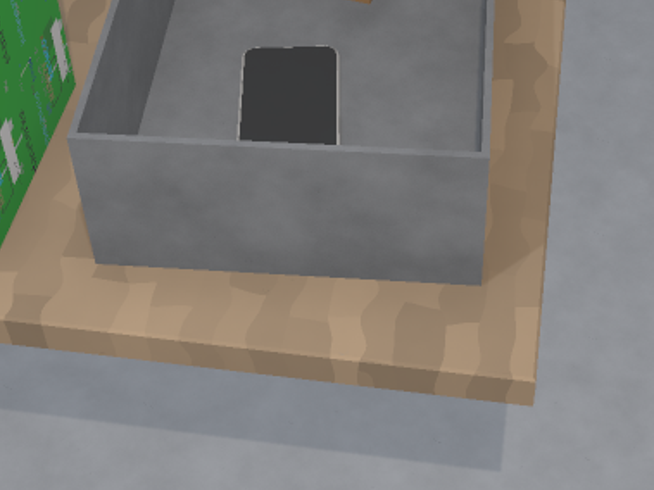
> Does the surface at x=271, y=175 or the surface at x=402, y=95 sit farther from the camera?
The surface at x=402, y=95
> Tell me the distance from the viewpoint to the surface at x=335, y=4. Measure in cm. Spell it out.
One hundred fourteen centimetres
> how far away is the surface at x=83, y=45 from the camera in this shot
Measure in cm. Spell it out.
One hundred twelve centimetres
